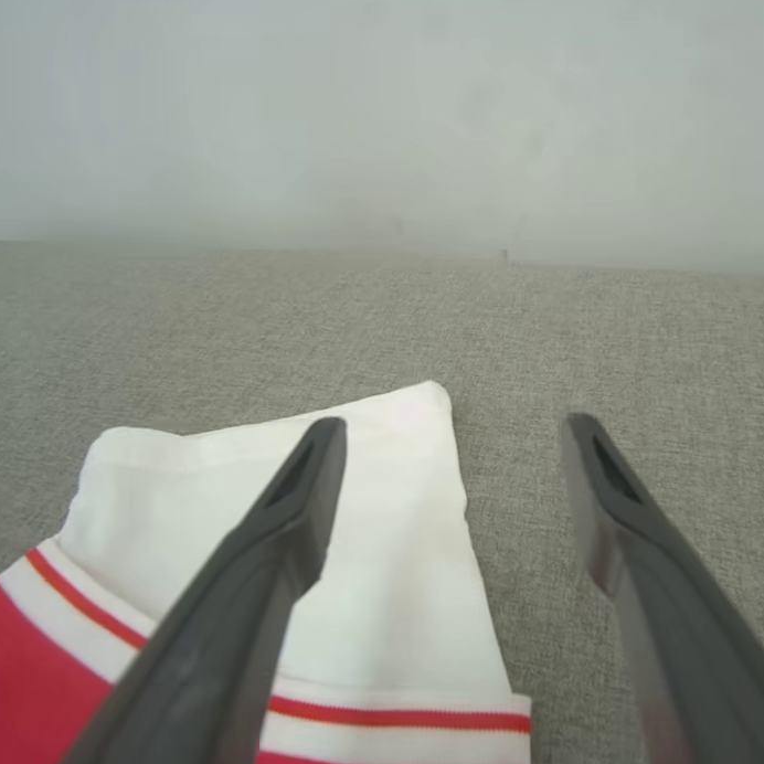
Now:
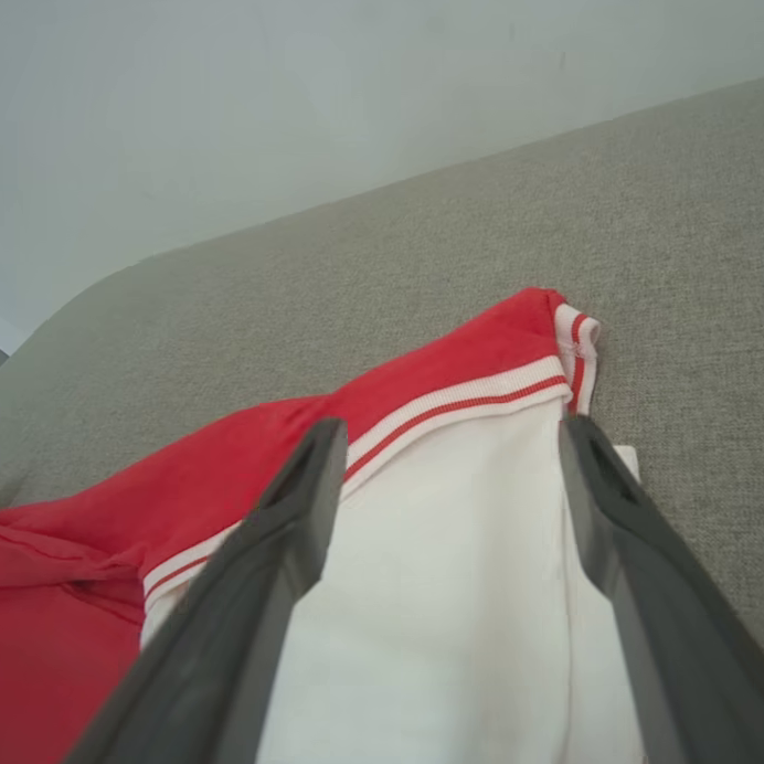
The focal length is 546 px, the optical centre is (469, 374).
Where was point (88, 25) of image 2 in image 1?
out of view
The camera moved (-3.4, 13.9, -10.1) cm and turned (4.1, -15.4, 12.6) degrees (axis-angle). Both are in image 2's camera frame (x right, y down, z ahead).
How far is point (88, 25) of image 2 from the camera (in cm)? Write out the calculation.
Match in image 1: out of view, so can't triangulate
Depth: about 45.9 cm
